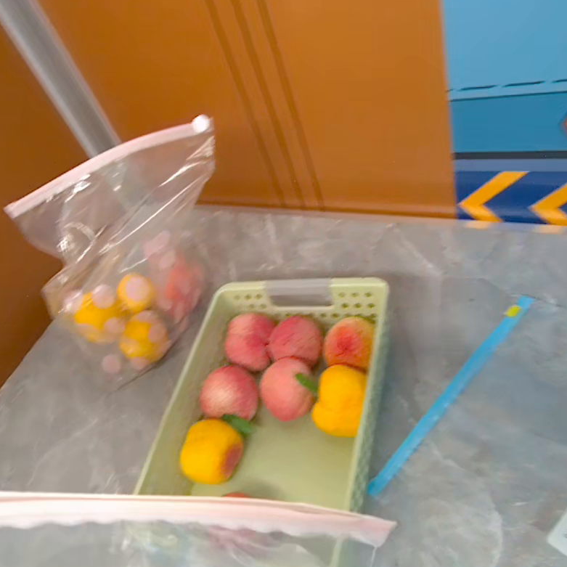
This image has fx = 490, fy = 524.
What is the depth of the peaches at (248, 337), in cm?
55.4
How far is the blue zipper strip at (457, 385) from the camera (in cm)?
51.7
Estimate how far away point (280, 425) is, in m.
0.554
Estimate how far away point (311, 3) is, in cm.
54.8
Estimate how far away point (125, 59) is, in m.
0.750
